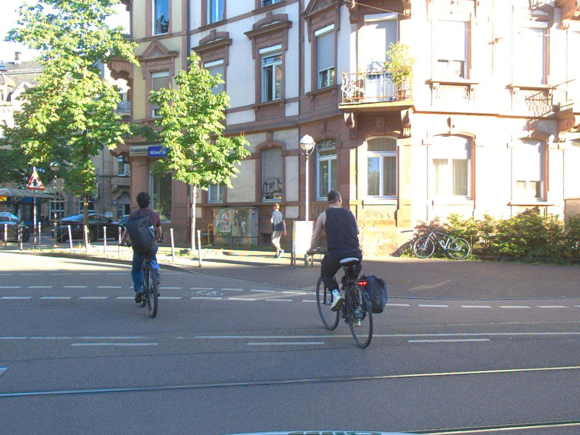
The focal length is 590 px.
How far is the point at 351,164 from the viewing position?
63.6 ft

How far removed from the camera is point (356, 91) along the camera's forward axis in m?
18.4

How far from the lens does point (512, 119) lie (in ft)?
63.5

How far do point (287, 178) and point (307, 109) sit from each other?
2.67 meters

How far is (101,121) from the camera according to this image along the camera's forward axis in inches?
935

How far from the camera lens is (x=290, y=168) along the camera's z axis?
878 inches

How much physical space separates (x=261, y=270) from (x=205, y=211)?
32.0ft

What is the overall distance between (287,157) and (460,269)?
28.1 ft

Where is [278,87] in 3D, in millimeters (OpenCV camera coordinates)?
(-480, -5357, 25257)

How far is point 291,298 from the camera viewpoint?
11.5 metres

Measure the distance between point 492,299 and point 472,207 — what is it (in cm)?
777

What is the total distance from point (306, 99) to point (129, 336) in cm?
1532

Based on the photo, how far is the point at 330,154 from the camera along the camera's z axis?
21.2m

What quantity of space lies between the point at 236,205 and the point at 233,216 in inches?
28.4

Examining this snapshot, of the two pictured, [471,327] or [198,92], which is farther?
[198,92]

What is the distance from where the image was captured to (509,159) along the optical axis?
765 inches

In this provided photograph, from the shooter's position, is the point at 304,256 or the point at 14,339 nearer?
the point at 14,339

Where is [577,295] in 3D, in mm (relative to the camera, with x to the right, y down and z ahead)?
(6120, 1590, 12339)

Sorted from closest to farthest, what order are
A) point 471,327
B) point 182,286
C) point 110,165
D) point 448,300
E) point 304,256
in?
point 471,327 < point 448,300 < point 182,286 < point 304,256 < point 110,165

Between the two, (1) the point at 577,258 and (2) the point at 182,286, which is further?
(1) the point at 577,258

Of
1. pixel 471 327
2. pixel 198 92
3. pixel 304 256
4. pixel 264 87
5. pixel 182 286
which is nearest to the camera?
pixel 471 327

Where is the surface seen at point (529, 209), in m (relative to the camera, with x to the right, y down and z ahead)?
(8.05, -0.26, 19.53)

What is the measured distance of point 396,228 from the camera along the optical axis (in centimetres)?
1885
